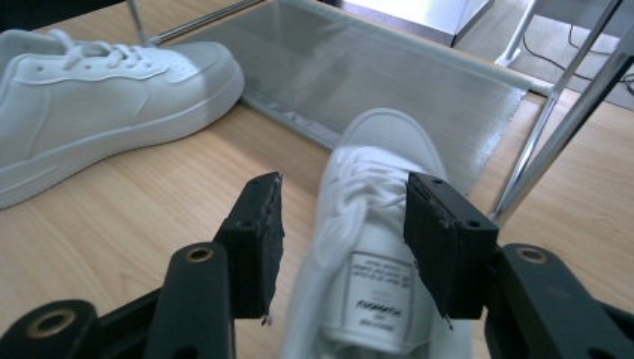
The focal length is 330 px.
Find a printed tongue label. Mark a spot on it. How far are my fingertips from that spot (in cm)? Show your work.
Where the fingertips would meet: at (342, 198), depth ≈ 11.2 cm
Printed tongue label: at (377, 308), depth ≈ 15.6 cm
Ahead = object depth − fingertip depth = 15.6 − 11.2 = 4.4 cm
Right of the fingertips ≈ 2.1 cm
Down from the fingertips ≈ 5.6 cm
Distance = √(ahead² + right² + down²) = √(4.4² + 2.1² + 5.6²) = 7.4 cm
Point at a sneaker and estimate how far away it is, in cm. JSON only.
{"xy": [99, 99], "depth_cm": 27.0}
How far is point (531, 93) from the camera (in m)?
0.410
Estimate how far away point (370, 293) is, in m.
0.159
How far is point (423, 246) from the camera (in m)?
0.091
